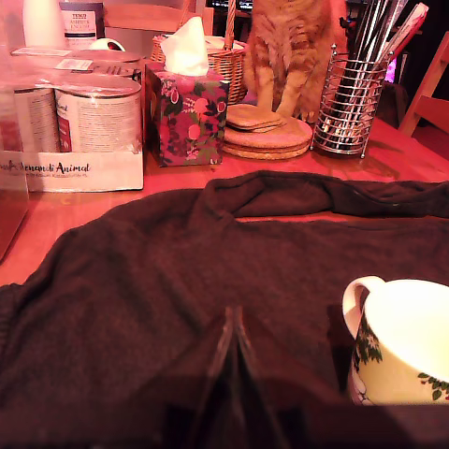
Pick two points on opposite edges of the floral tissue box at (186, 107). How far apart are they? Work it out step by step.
Actual span: about 12.1 cm
Edges: (186, 76), (186, 164)
Span in the image = 164 - 76 = 88 px
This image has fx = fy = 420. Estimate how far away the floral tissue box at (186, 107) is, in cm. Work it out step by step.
Depth = focal length * actual span / span in the image = 420 * 12.1 / 88 = 57.8 cm
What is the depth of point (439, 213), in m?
0.521
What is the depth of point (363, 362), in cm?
24.9
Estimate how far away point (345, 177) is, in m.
0.624
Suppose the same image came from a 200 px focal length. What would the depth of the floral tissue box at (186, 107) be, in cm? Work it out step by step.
Depth = focal length * actual span / span in the image = 200 * 12.1 / 88 = 27.5 cm
